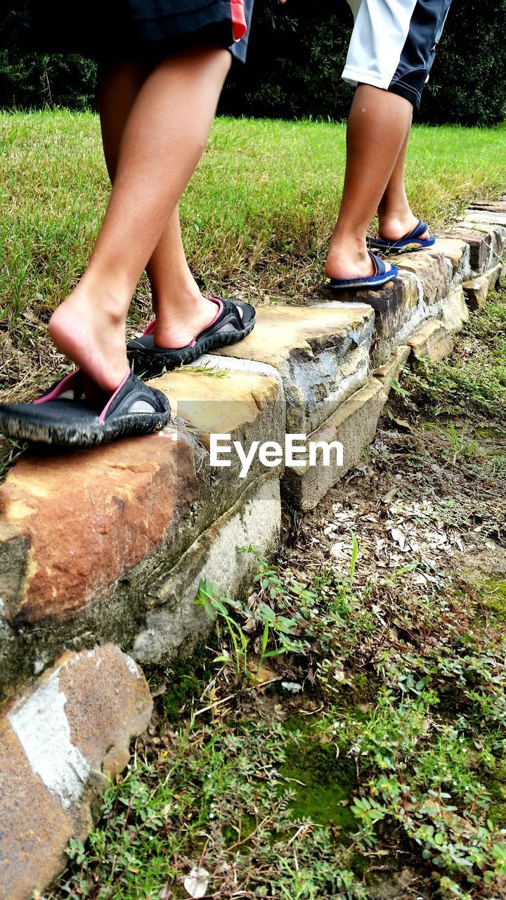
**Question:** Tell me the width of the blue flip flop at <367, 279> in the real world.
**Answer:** about 0.08m

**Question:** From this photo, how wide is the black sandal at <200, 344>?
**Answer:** about 0.10m

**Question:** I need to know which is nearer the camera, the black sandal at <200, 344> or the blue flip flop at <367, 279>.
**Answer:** the black sandal

